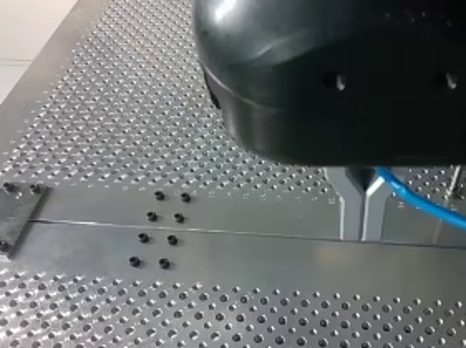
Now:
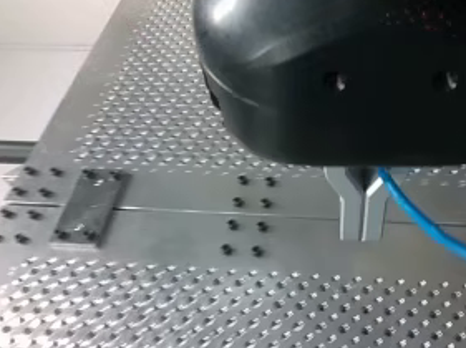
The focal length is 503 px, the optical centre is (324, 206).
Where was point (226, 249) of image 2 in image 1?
[134, 261]
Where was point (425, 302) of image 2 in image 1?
[318, 312]
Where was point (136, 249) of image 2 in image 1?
[48, 260]
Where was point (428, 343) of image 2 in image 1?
out of view
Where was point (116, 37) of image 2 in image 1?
[54, 56]
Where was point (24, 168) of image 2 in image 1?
out of view
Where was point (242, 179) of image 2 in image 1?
[159, 195]
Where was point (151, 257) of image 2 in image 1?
[61, 268]
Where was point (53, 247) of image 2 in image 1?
out of view
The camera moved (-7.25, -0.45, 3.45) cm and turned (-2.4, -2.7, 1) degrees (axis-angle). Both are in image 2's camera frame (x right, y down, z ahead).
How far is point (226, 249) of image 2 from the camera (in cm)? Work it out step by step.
In image 1: (134, 261)
Lens distortion: small
Without the rotation = (134, 261) rotated by (2.4, 2.7, -1) degrees = (162, 242)
Shift in x = 162 − 226 = -64 px
Pixels from centre = 162 − 324 = -162 px
Depth = (focal length × move right − pixels from centre × move ahead) / shift = (503 × (-7.25) − (-162) × 3.45) / (-64) = (-3646.75 − (-558.9)) / (-64) = -3087.85 / (-64) = 48.2 cm
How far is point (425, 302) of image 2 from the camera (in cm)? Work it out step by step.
In image 1: (318, 312)
Lens distortion: small
Without the rotation = (318, 312) rotated by (2.4, 2.7, -1) degrees = (343, 290)
Shift in x = 343 − 425 = -82 px
Pixels from centre = 343 − 324 = 19 px
Depth = (focal length × move right − pixels from centre × move ahead) / shift = (503 × (-7.25) − 19 × 3.45) / (-82) = (-3646.75 − 65.55) / (-82) = -3712.3 / (-82) = 45.3 cm
